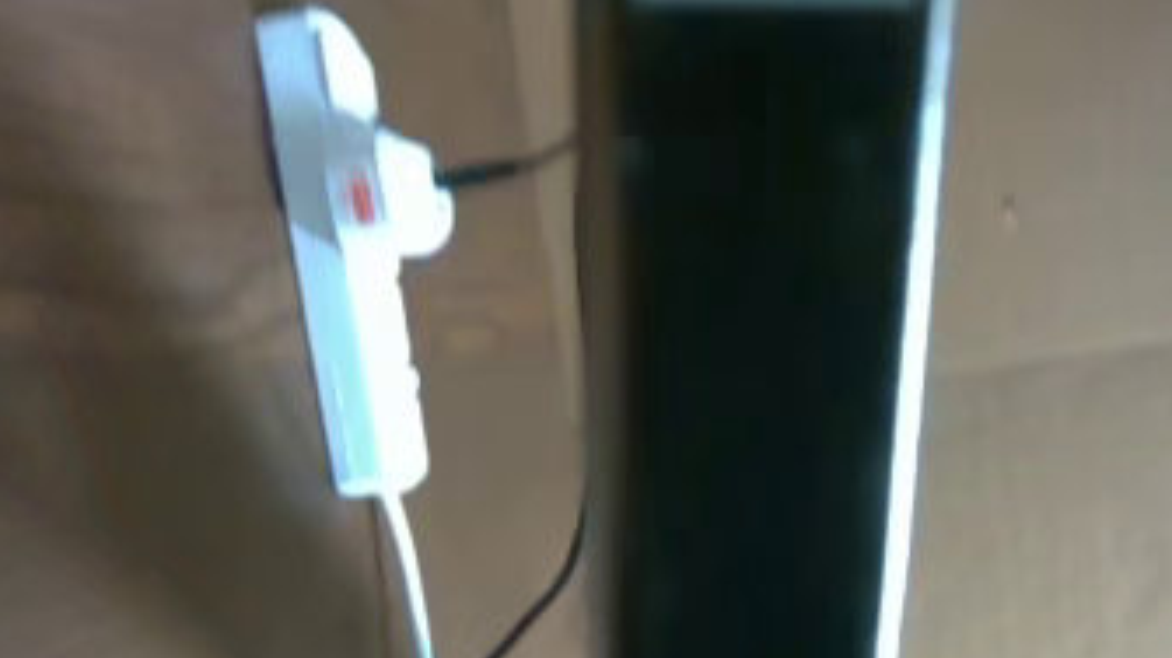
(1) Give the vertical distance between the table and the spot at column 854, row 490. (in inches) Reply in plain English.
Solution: It's 8.9 inches up.
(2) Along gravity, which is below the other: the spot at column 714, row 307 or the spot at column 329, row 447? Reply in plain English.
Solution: It's the spot at column 329, row 447.
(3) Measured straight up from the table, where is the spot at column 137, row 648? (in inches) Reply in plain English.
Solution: Its height is 0.0 inches.
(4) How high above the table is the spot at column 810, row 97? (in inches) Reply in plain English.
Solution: It's 8.9 inches up.
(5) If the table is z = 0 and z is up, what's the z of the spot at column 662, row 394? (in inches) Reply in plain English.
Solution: Its height is 8.6 inches.
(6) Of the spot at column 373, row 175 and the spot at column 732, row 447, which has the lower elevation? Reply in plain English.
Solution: The spot at column 373, row 175 is lower.
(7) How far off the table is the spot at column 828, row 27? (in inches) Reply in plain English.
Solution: It's 9.0 inches up.
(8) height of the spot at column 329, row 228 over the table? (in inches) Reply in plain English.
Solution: It's 0.7 inches up.
